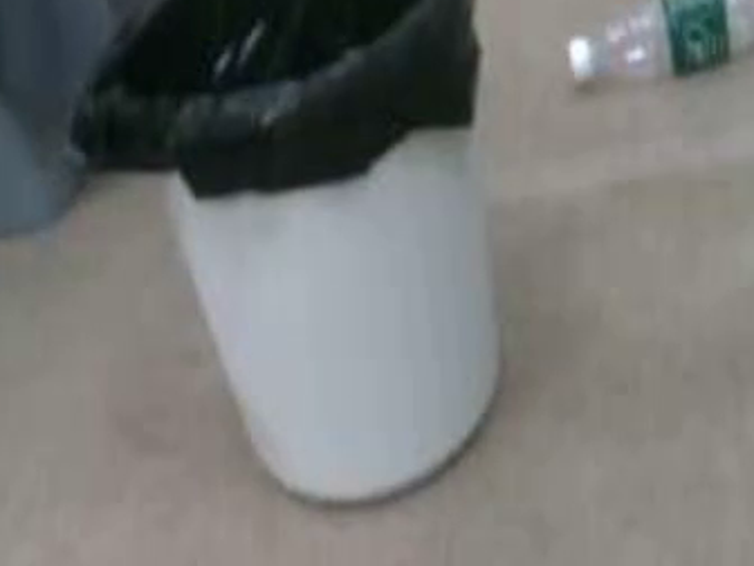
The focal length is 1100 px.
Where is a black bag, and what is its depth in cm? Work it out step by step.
Position in the image: (306, 84)
Edge pixels: (75, 125), (473, 0)
Apparent size = sqrt((473 - 75)^2 + (125 - 0)^2) = 417 px
Actual size: about 24.6 cm
Depth = focal length * actual size / apparent size = 1100 * 24.6 / 417 = 64.9 cm
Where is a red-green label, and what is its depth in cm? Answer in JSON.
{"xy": [696, 10], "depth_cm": 96.9}
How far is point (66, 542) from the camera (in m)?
0.822
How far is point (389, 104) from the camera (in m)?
0.615
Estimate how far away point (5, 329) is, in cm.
107.3
